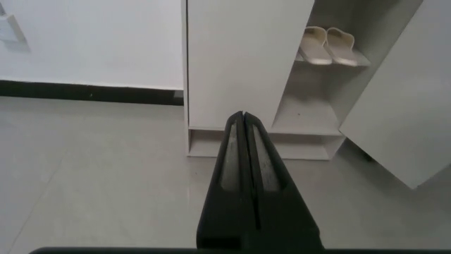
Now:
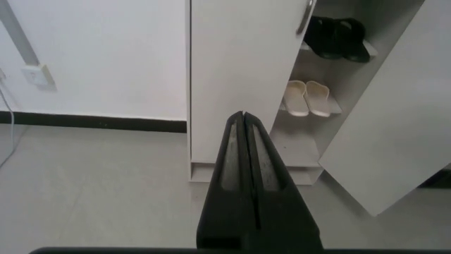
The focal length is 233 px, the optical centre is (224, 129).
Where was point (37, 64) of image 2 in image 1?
[3, 13]
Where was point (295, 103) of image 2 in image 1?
[315, 52]
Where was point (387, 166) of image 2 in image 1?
[436, 120]
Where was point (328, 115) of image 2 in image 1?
[355, 64]
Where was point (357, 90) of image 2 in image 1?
[393, 30]
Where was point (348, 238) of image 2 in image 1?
[377, 218]
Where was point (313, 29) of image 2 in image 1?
out of view
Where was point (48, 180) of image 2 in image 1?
[20, 155]
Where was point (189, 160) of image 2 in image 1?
[187, 125]
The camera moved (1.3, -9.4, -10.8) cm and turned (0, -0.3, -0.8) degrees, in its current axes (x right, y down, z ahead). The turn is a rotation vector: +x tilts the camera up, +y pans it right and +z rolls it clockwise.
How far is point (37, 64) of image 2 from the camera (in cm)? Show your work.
Same point in image 1: (3, 13)
Lens distortion: small
Without the rotation = (3, 13) rotated by (0, 0.3, 0.8) degrees = (7, 11)
Shift in y = 11 - 64 = -53 px
Pixels from centre = 11 - 129 = -118 px
Depth = (focal length · move down - pixels from centre · move ahead) / shift = (233 · (-9.4) - (-118) · (-10.8)) / (-53) = (-2190.2 - 1274.4) / (-53) = -3464.6 / (-53) = 65.4 cm
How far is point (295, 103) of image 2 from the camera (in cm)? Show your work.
Same point in image 1: (315, 52)
Lens distortion: small
Without the rotation = (315, 52) rotated by (0, 0.3, 0.8) degrees = (317, 53)
Shift in y = 53 - 103 = -50 px
Pixels from centre = 53 - 129 = -76 px
Depth = (focal length · move down - pixels from centre · move ahead) / shift = (233 · (-9.4) - (-76) · (-10.8)) / (-50) = (-2190.2 - 820.8) / (-50) = -3011 / (-50) = 60.2 cm
